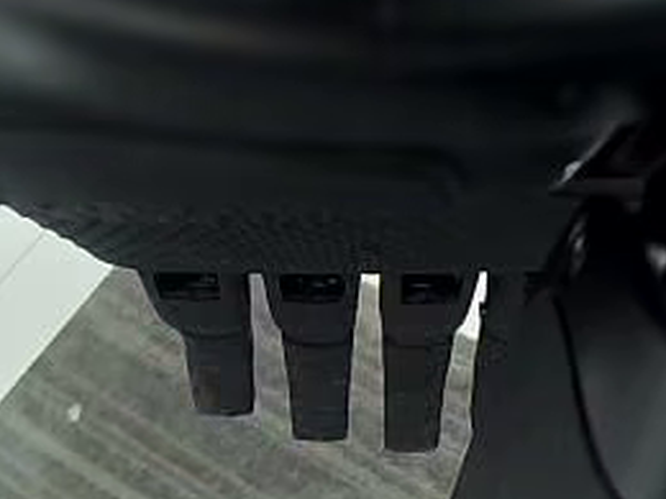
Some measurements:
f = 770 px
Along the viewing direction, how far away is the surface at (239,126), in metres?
0.062

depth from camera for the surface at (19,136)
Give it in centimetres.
6.5

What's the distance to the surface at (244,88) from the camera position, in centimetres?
5.9

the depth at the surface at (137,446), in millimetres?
661

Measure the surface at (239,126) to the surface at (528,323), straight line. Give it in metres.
0.029

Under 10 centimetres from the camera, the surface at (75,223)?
yes

